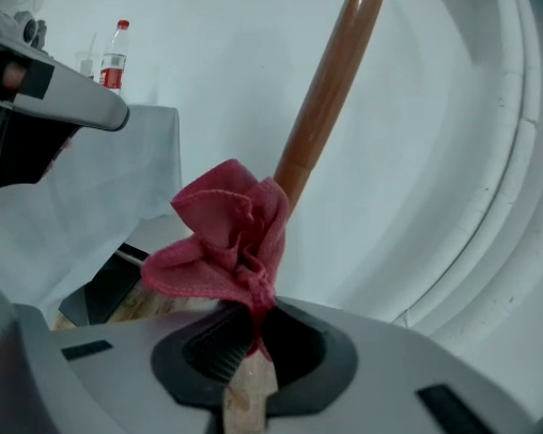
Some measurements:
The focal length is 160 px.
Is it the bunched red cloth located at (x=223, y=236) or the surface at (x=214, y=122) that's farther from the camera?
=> the surface at (x=214, y=122)
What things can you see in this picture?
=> A gripper holding a bunched cloth, a brown pole, a bottle and a clear cup on a covered surface, and a pale wall.
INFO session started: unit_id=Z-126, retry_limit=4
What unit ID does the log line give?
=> Z-126
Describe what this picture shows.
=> A gripper pinches a bunched-up reddish cloth in front of a slanted brown pole, with a bottle standing on a covered surface to the left.
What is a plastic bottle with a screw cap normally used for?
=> It is normally used to hold and carry drinks or other liquids.
